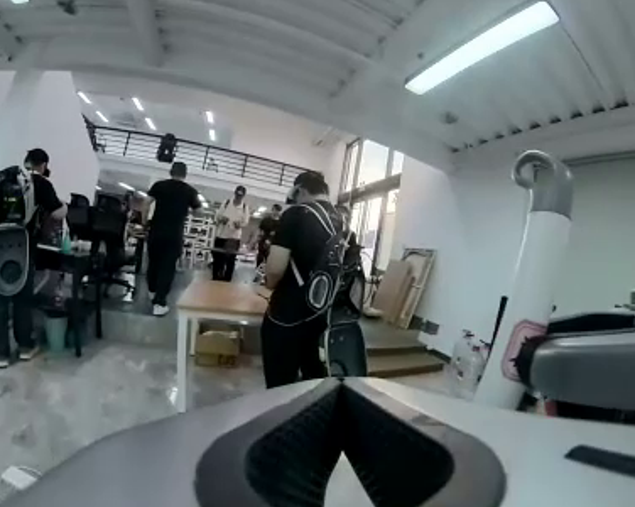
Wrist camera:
Now find how far the spot at x=455, y=347 is from the spot at x=245, y=65. Use m. Number only. 3.99
Along the camera's optical axis, how much farther is the spot at x=441, y=289 than the spot at x=433, y=364? Use m. Number only. 0.60
How far from the spot at x=392, y=267 is the spot at x=441, y=185? Use m. Number only. 1.57
Need to know the nearer one: the spot at x=441, y=185 or the spot at x=488, y=222. spot at x=488, y=222
Which is closer to the camera if you compare the spot at x=245, y=65 and the spot at x=455, y=347? spot at x=245, y=65
What's the straight distance from the spot at x=441, y=289 over to the spot at x=433, y=364? Use m. Number only. 1.09
